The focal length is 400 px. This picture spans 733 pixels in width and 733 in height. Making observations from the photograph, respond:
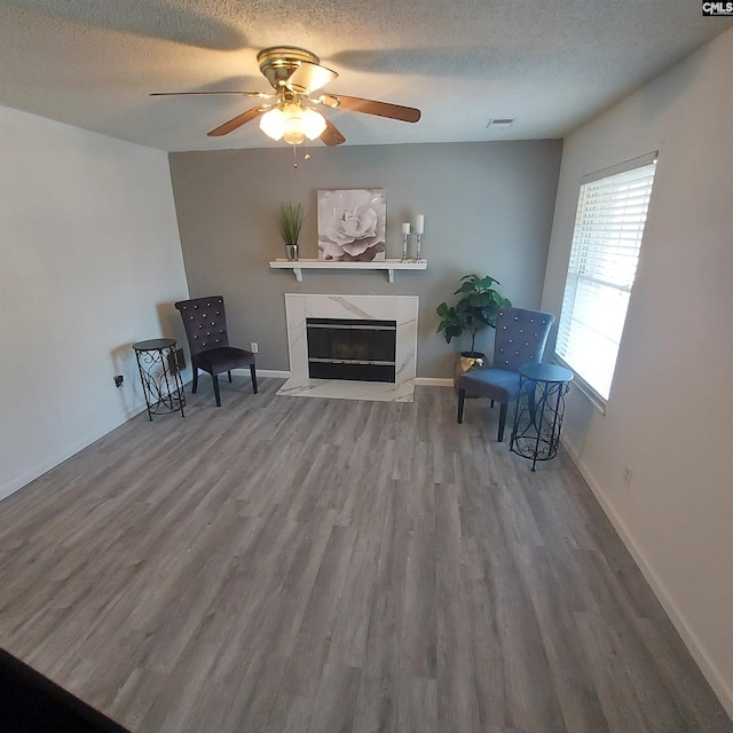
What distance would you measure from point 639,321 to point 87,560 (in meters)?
3.21

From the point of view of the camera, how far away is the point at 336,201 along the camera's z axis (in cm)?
396

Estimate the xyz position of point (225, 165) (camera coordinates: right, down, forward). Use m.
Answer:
(-1.42, -2.02, 4.02)

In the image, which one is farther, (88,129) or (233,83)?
(88,129)

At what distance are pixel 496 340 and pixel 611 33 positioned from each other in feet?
7.49

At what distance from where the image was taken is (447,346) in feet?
14.0

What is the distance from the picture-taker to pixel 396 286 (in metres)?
4.16

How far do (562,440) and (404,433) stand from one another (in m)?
1.29

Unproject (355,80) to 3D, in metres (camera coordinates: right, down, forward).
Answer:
(-0.06, -1.52, 2.12)

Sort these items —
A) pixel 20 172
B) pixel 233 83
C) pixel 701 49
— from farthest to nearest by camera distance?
pixel 20 172
pixel 233 83
pixel 701 49

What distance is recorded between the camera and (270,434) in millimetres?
3432

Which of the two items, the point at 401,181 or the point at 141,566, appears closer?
the point at 141,566

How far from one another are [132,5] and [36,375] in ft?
7.97

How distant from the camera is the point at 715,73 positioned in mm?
1650

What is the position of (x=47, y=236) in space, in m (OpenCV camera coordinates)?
(-2.25, -0.92, 2.83)

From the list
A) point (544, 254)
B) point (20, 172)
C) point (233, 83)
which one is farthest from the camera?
point (544, 254)

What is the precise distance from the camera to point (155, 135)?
328 centimetres

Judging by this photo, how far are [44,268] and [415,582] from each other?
125 inches

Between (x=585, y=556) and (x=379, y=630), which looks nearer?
(x=379, y=630)

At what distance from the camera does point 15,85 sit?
215 cm

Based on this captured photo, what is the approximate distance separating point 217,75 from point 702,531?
118 inches

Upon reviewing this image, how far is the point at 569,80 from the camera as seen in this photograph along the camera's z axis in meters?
2.12

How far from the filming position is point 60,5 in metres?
1.39
